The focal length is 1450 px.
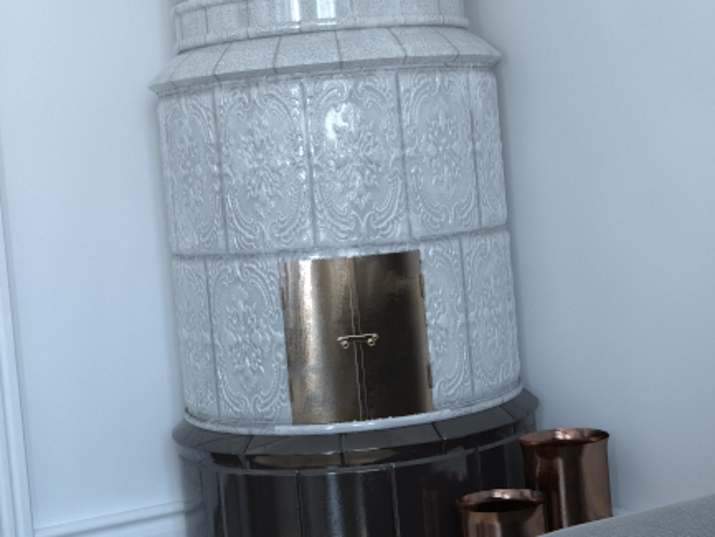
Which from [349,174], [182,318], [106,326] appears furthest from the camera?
[106,326]

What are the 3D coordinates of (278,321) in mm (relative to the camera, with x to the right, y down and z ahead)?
(-149, 99, 2746)

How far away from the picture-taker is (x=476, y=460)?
2795 mm

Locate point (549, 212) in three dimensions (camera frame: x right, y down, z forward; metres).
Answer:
(0.39, -0.11, 2.96)

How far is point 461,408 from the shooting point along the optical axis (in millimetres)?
2798

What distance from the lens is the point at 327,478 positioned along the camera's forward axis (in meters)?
2.72

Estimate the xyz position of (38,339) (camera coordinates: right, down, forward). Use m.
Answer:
(-0.68, 0.15, 3.11)

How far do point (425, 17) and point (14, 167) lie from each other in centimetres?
94

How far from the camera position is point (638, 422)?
278 cm

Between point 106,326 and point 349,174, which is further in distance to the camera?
point 106,326

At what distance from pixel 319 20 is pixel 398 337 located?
0.62 meters

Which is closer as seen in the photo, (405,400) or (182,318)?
(405,400)

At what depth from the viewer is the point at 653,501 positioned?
2.77 metres

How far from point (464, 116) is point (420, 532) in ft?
2.62

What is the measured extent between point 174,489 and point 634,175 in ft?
4.18

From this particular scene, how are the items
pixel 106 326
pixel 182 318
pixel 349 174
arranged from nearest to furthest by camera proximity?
pixel 349 174
pixel 182 318
pixel 106 326

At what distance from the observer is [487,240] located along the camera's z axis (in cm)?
287

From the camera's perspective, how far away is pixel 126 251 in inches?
126

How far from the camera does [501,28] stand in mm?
3028

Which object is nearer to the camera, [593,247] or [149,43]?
[593,247]

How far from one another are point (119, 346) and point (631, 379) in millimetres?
1126

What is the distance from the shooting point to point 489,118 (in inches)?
114

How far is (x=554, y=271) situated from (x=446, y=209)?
12.6 inches
